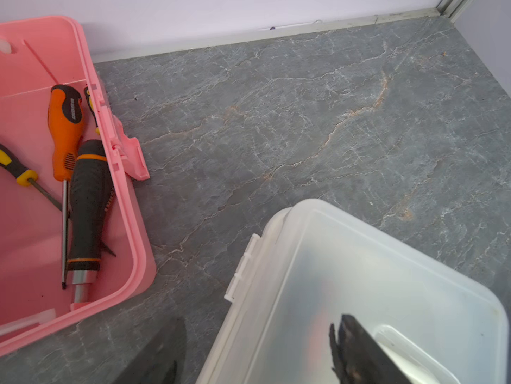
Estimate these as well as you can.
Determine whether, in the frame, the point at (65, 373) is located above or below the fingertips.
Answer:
Below.
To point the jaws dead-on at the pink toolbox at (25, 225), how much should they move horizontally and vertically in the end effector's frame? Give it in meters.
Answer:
0.227 m to the left; 0.041 m down.
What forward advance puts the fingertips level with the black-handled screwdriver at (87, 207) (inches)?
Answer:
About 5.1 in.
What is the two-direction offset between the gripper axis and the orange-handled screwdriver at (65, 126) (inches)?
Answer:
7.8 in to the left; 1.5 in up.
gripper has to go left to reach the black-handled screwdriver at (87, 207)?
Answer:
Yes.
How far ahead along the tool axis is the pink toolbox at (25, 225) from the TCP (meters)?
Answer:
About 0.133 m.
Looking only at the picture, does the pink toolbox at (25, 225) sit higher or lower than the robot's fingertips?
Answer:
Higher.
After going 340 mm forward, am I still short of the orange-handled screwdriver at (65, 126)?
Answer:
No.
